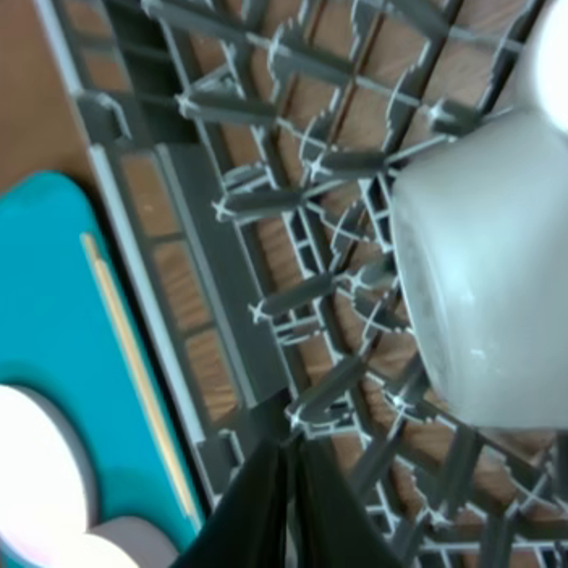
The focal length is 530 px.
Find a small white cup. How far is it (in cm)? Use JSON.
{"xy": [510, 243], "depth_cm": 14.9}
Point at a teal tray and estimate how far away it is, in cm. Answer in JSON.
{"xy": [13, 314], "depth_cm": 49.0}
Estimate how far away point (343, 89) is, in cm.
29.1
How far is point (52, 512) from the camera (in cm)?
50.4
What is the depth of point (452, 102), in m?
0.198
